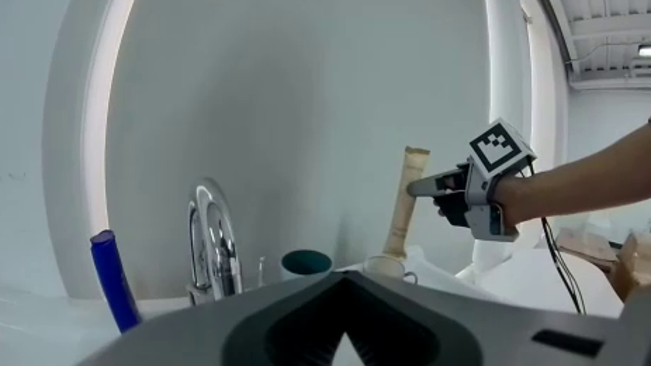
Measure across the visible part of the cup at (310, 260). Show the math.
Real size ≈ 7.2 cm
Opposite edges: (281, 267), (328, 257)
Apparent size = √((328 - 281)² + (267 - 257)²) = 48 px
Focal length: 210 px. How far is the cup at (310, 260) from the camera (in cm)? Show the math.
Distance = focal length · real size / apparent size = 210 · 7.2 / 48 = 31.5 cm
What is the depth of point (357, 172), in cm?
57.8
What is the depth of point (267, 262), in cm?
47.7
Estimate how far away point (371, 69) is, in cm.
56.2
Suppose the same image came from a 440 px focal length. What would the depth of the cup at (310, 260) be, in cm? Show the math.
Distance = focal length · real size / apparent size = 440 · 7.2 / 48 = 66.0 cm
